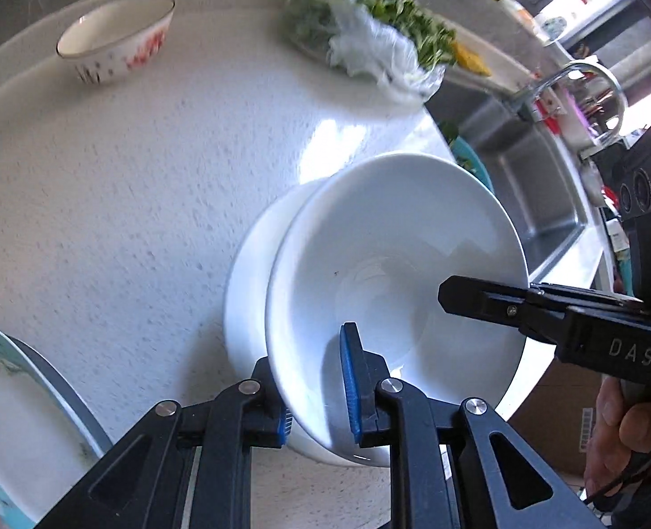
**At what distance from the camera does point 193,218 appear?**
Approximately 196mm.

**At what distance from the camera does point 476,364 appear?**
Approximately 146mm.

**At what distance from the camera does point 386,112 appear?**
Approximately 297mm.

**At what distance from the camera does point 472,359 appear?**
Approximately 149mm.

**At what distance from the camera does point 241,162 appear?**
Approximately 219mm.

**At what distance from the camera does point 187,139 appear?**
Approximately 205mm.

